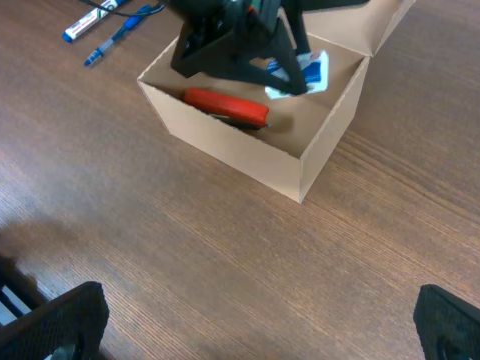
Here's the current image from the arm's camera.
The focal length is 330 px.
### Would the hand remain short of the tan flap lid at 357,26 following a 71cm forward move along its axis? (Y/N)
N

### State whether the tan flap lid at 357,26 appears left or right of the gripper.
right

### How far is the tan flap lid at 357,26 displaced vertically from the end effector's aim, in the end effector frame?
up: 7.6cm

